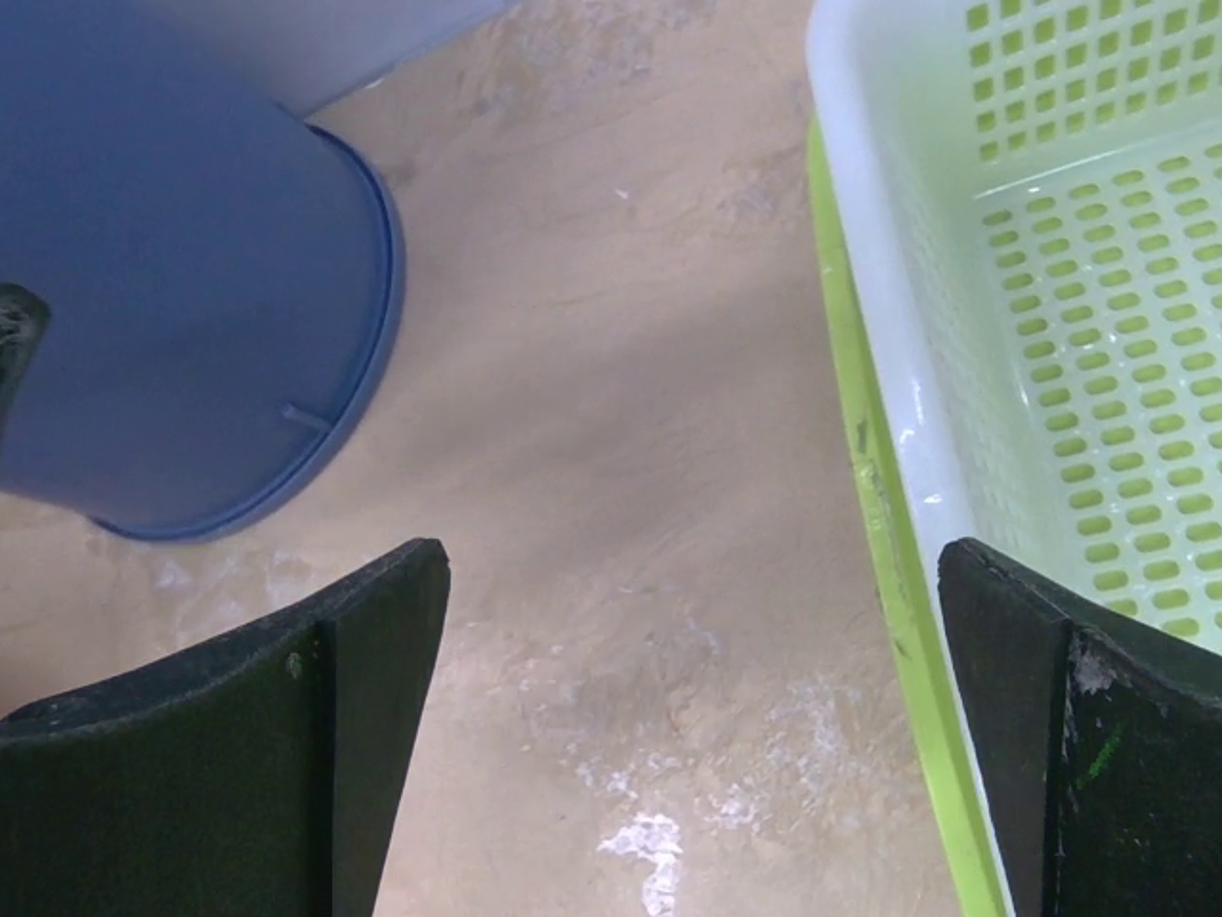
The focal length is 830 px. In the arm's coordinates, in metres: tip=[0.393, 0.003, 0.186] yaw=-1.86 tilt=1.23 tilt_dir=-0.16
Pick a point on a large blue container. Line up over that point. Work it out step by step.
Large blue container: at (98, 176)
Where the gripper would land: (853, 649)
Error right in the image: about -0.239 m
Error up in the image: about 0.162 m
Image right, in the arm's axes = (cos(yaw), sin(yaw)) = (cos(-1.86), sin(-1.86)) = (-0.285, -0.958)
Image up, in the arm's axes = (-sin(yaw), cos(yaw)) = (0.958, -0.285)
Move = error right * image right + error up * image up = -0.239 * (-0.285, -0.958) + 0.162 * (0.958, -0.285) = (0.223, 0.183) m
Target = tip + move = (0.393, 0.003) + (0.223, 0.183) = (0.616, 0.186) m
Distance to move = sqrt(0.223^2 + 0.183^2) = 0.288 m
Lined up already (within 0.02 m)? 0.288 >= 0.02, so no
